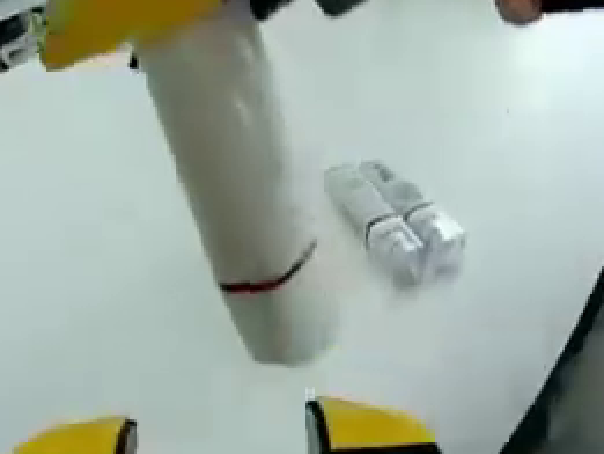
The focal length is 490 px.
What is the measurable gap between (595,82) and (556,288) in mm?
402

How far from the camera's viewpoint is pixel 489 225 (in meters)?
0.38

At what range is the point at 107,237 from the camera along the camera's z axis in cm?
42.1

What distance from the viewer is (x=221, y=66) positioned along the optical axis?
119mm

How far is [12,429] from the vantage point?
10.53 inches

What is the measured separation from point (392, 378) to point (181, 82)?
0.749ft

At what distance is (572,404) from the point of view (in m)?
0.25

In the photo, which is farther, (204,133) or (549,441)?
(549,441)

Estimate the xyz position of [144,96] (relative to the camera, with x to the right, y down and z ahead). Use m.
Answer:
(-0.232, -0.194, 0.682)

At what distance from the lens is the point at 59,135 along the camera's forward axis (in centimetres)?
61.6

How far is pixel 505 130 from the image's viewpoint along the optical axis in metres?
0.49

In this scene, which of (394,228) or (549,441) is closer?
(549,441)

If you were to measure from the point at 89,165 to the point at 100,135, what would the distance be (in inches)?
2.94

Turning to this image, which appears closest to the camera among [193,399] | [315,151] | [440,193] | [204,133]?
[204,133]

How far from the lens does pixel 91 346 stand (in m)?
0.33

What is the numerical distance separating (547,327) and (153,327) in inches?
10.77

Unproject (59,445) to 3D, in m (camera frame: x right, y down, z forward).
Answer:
(-0.048, 0.047, 0.085)

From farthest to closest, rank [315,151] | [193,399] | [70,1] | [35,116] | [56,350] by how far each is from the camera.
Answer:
[35,116] > [315,151] > [56,350] > [193,399] > [70,1]

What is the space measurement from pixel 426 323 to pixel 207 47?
0.25 metres

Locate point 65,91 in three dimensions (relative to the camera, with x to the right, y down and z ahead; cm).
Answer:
(-40.8, -23.4, 75.7)

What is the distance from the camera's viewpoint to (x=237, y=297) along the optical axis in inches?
5.85

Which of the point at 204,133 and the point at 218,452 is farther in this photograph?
the point at 218,452

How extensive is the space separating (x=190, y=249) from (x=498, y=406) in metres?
0.27
